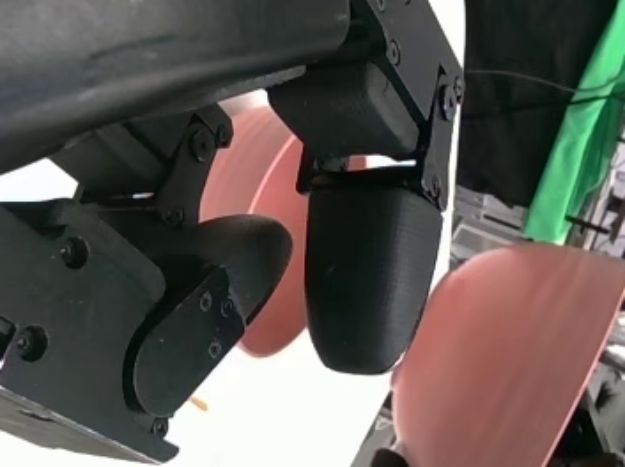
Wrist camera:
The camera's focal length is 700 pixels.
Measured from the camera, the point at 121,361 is 9 cm away.
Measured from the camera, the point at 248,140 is 31 cm away.
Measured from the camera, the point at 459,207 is 123 cm away.
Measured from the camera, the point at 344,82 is 12 cm away.
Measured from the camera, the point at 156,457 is 10 cm away.
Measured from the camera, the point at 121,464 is 36 cm away.
